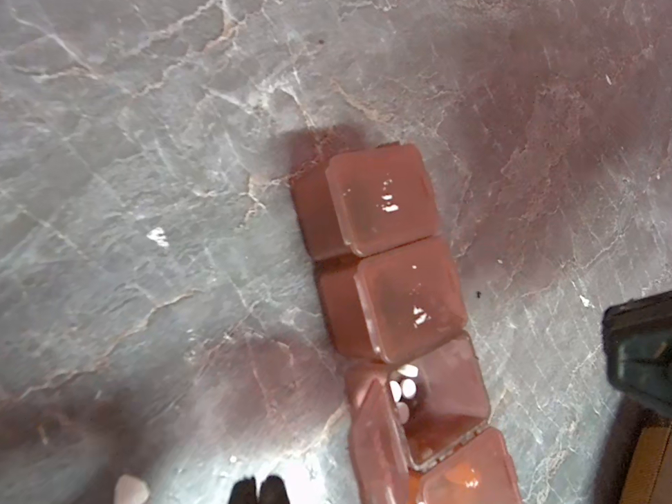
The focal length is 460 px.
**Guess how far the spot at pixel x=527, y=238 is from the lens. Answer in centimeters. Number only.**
22.5

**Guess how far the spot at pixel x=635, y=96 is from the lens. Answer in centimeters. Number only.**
32.5

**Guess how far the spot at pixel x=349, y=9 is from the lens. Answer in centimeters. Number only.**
18.1

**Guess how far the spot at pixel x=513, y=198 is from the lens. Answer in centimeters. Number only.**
22.4

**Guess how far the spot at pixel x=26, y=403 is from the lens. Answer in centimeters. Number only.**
9.5

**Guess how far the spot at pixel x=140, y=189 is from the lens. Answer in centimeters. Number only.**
11.8

